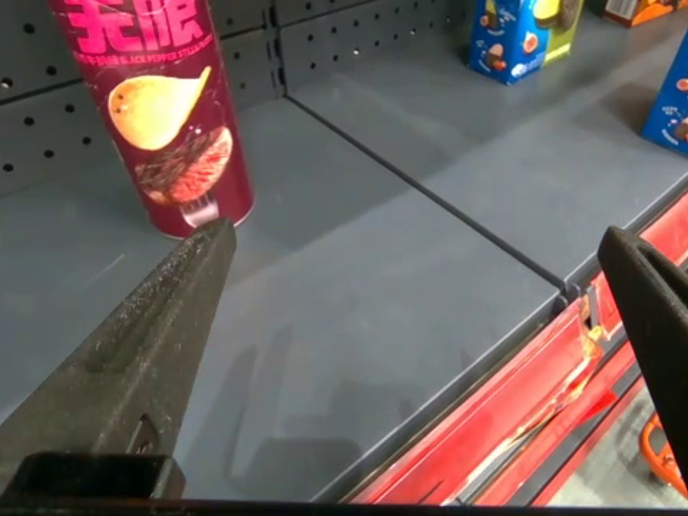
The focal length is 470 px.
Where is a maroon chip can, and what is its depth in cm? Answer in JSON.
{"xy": [142, 42], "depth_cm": 17.5}
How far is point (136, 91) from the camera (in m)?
0.19
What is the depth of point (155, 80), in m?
0.19
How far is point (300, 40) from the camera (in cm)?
34.0
